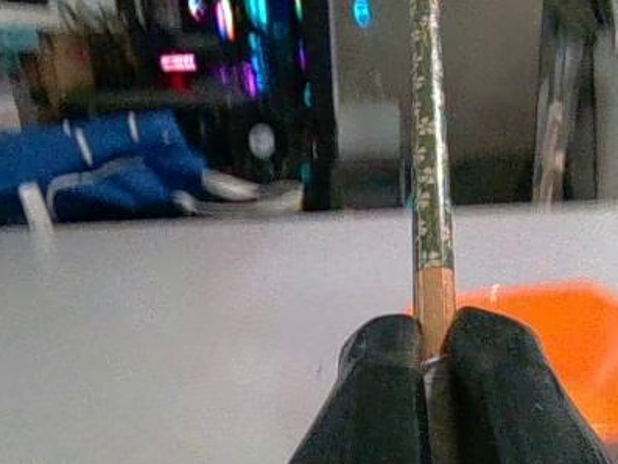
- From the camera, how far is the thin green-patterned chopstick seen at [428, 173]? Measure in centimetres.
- Approximately 11.6 centimeters.
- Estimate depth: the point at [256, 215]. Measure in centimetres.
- Approximately 93.4 centimeters.
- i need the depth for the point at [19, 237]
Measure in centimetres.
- Approximately 86.0 centimeters.
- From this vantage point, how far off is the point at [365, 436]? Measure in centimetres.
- Approximately 6.5 centimeters.
